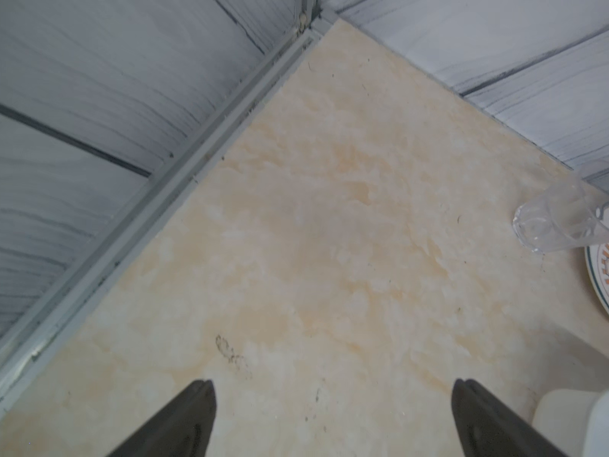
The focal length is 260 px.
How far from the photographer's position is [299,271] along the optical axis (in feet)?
0.885

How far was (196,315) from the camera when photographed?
247 millimetres

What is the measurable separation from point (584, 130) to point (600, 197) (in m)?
0.091

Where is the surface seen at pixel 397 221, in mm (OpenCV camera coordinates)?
(113, -7, 300)

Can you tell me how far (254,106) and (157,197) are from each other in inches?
6.09

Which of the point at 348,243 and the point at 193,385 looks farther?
the point at 348,243

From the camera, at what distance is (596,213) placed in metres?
0.317

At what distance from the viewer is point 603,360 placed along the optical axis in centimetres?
27.0

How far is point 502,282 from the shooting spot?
28.9cm

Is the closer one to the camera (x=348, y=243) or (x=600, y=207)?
(x=348, y=243)

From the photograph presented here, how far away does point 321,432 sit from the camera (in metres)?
0.227

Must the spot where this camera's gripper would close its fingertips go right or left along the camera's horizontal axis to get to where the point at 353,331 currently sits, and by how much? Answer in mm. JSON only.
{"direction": "right", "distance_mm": 43}

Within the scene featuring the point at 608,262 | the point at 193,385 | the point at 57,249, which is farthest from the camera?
the point at 608,262

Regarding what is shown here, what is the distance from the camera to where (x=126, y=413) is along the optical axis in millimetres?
219

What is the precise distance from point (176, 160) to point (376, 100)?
271mm

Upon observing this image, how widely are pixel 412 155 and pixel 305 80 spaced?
171 millimetres

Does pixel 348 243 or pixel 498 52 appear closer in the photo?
pixel 348 243

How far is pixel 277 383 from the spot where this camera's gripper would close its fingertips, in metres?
0.167

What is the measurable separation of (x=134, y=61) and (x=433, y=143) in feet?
1.157

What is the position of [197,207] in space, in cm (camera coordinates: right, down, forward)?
(-11.1, -2.0, 28.0)

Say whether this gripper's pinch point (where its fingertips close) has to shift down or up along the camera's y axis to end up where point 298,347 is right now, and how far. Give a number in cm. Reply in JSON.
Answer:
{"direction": "down", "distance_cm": 5.5}

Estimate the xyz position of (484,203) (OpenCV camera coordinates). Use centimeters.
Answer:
(24.0, -3.0, 32.3)

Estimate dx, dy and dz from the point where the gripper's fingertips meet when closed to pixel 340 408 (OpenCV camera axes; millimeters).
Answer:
(27, 105, 141)

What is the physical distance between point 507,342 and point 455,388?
26.6 centimetres

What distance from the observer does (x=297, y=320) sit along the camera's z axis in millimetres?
254

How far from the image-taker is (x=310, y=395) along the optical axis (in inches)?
9.25

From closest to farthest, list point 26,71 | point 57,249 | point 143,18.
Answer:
point 26,71
point 143,18
point 57,249
